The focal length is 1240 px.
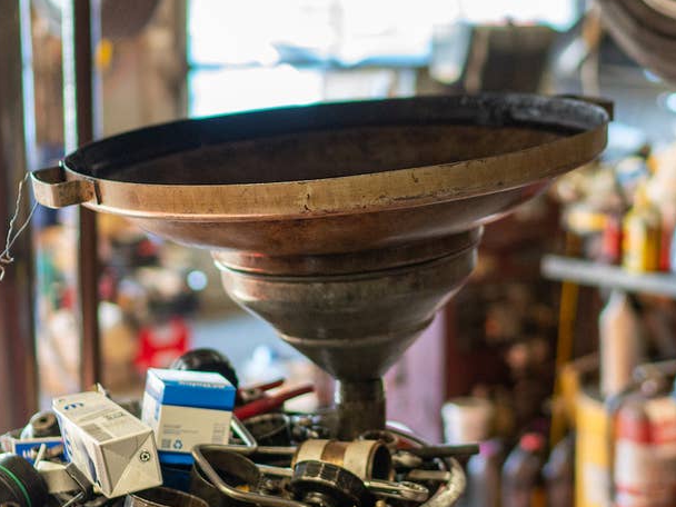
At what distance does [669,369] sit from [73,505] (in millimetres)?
2875

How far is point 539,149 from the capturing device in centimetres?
152

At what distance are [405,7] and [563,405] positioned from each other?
4282 mm

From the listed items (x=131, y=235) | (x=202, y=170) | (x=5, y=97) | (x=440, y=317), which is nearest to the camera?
(x=202, y=170)

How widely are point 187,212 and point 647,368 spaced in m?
2.75

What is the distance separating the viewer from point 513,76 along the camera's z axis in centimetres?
506

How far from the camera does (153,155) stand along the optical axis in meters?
1.94

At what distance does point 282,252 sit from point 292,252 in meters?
0.02

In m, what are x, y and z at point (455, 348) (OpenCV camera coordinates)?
(0.41, 0.33, 4.29)

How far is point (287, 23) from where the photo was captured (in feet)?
24.6

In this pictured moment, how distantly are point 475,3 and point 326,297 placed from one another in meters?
7.13

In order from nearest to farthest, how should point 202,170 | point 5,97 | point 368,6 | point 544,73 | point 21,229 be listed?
1. point 21,229
2. point 202,170
3. point 5,97
4. point 544,73
5. point 368,6

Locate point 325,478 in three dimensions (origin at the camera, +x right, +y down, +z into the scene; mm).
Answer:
(-15, 278, 1550)

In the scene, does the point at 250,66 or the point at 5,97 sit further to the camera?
the point at 250,66

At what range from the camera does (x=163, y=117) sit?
723 centimetres

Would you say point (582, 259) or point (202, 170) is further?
point (582, 259)

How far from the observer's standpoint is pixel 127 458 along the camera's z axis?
151 centimetres

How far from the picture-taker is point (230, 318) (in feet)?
24.0

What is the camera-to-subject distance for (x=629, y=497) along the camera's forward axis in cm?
368

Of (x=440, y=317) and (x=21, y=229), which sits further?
(x=440, y=317)

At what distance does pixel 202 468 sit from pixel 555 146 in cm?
60

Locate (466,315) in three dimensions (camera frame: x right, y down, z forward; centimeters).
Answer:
(45, 22, 434)

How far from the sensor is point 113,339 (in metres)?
5.86
